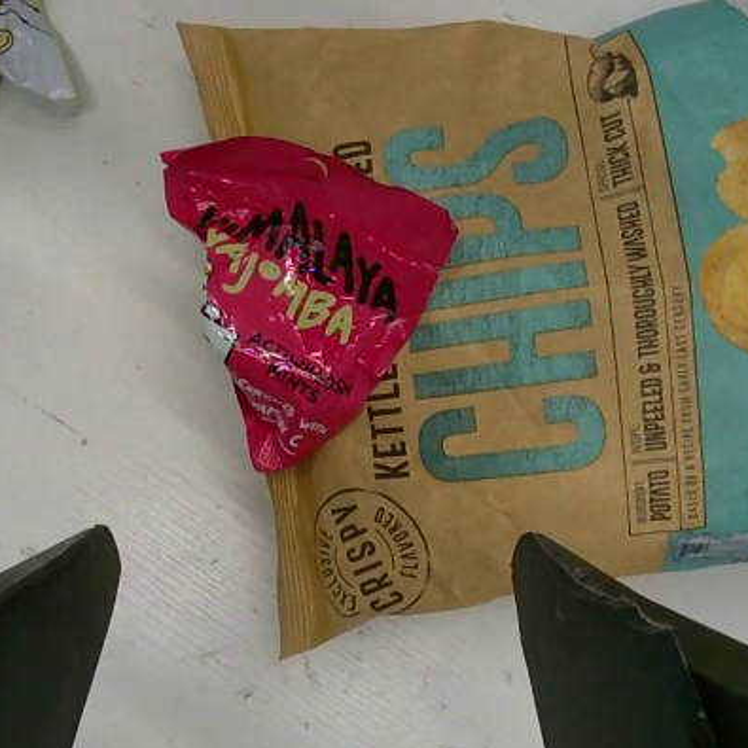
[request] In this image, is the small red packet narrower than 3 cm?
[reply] No.
